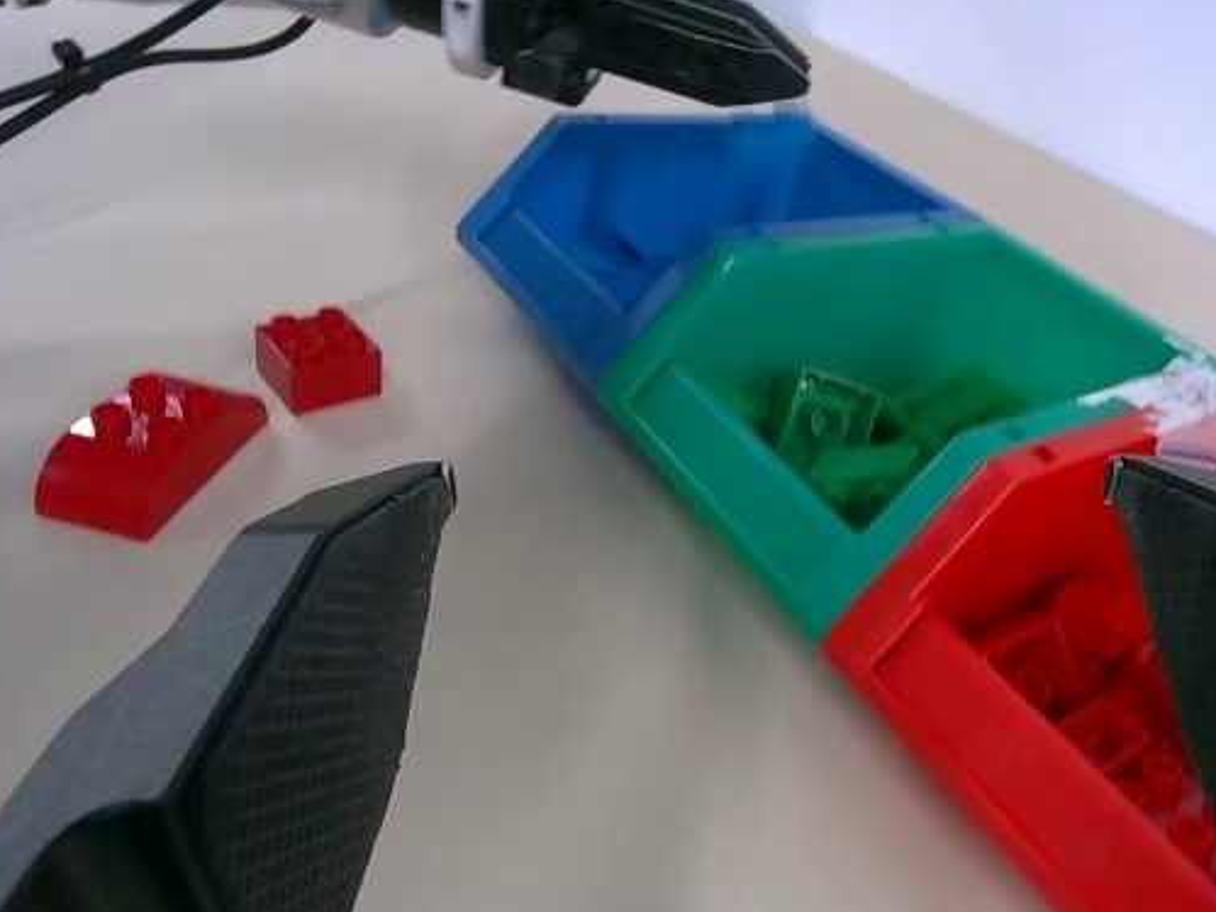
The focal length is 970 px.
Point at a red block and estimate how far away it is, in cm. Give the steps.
Position in the image: (123, 471)
Opposite edges: (73, 521), (207, 386)
Span in pixels = √((207 − 73)² + (521 − 386)²) = 190 px
Real span ≈ 5.1 cm
Distance = focal length × real span ÷ span in pixels = 970 × 5.1 ÷ 190 = 26.0 cm
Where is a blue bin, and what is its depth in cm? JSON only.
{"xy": [598, 223], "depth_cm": 41.2}
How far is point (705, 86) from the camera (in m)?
0.316
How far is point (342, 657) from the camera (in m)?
0.074
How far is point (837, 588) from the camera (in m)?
0.251
